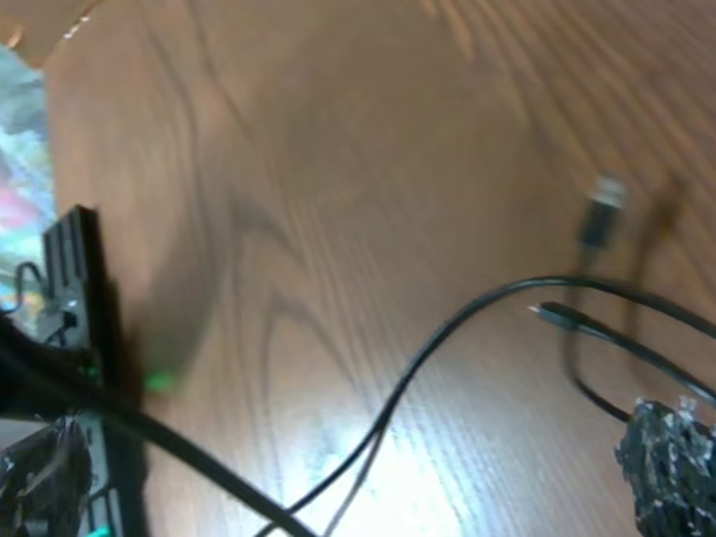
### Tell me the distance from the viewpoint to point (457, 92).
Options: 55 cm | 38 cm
38 cm

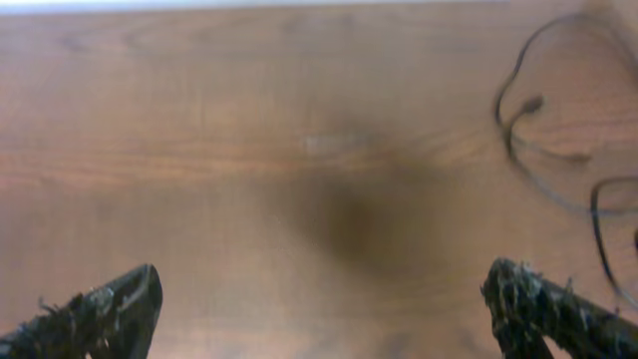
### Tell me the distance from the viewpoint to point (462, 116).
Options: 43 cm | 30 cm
43 cm

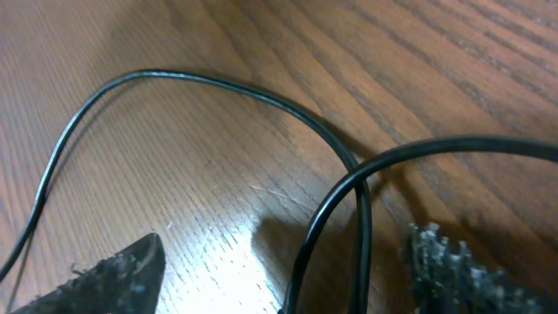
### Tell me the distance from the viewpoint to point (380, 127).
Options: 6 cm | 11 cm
11 cm

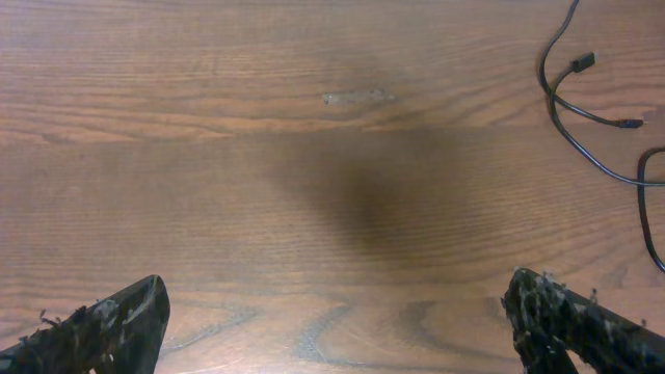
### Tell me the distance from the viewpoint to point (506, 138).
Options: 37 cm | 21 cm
37 cm

